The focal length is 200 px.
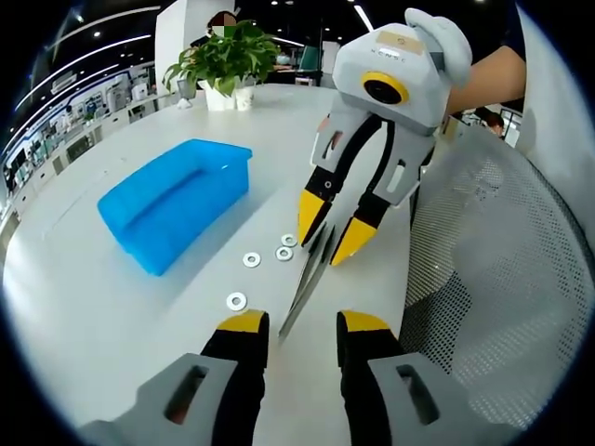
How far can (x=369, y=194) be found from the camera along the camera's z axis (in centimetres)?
13.7

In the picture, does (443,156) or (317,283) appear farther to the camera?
(443,156)

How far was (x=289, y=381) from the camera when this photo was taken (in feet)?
0.323

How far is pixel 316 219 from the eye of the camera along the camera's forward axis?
161 millimetres

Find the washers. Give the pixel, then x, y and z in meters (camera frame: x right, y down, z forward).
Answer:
(250, 259), at (-0.045, 0.031, 0.167)

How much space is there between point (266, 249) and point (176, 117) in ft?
2.394

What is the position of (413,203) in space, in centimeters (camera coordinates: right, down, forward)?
(16.5, -3.1, 25.6)

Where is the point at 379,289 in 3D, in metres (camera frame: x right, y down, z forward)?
(0.068, 0.056, 0.154)

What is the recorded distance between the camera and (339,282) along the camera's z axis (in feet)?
0.516

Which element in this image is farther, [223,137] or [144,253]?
[223,137]

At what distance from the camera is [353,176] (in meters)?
0.284

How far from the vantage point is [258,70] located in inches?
19.01

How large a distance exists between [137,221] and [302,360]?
0.768 feet

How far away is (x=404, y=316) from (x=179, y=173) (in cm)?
32.1

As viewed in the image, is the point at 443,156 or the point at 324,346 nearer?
the point at 324,346

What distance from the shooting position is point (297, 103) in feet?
2.252

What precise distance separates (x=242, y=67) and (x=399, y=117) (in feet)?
1.960

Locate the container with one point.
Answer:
(173, 200)

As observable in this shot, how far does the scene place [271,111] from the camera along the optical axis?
0.560 meters
